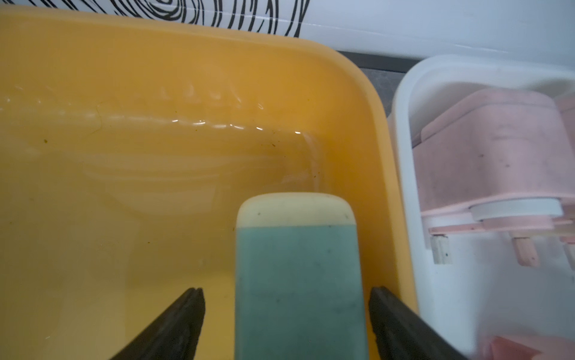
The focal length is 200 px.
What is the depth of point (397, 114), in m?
0.114
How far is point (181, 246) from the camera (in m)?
0.147
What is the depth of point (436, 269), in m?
0.161
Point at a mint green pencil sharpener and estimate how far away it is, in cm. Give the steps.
Pixel: (298, 281)
Edge pixels: (235, 276), (361, 276)
Size in pixels = 361 - 235 = 126 px
True size: about 5.0 cm
Distance = focal length * true size / size in pixels = 200 * 5.0 / 126 = 7.9 cm
